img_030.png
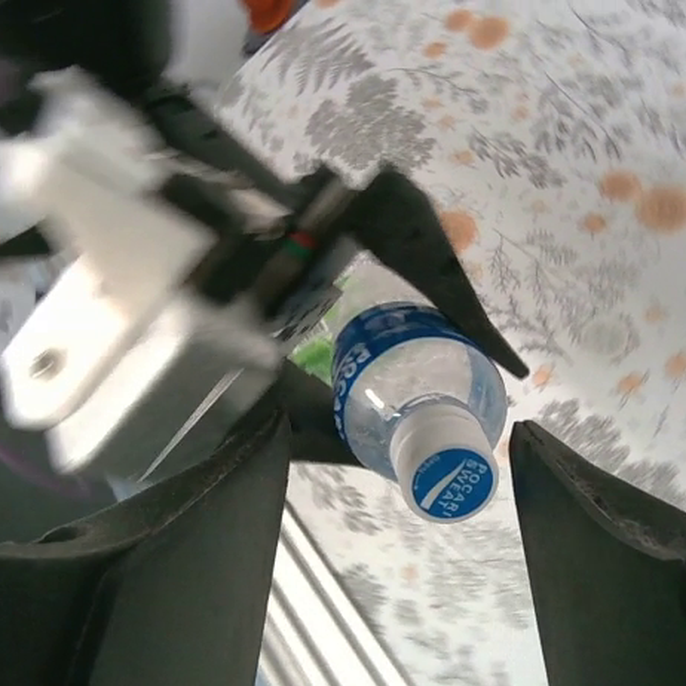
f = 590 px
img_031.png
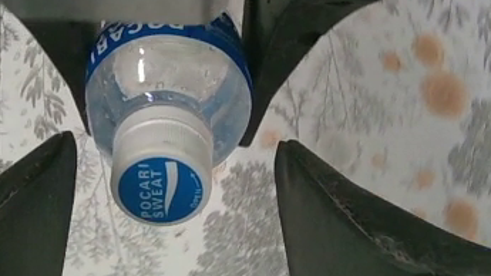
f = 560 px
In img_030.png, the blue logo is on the right.
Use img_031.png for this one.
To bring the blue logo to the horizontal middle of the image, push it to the right.
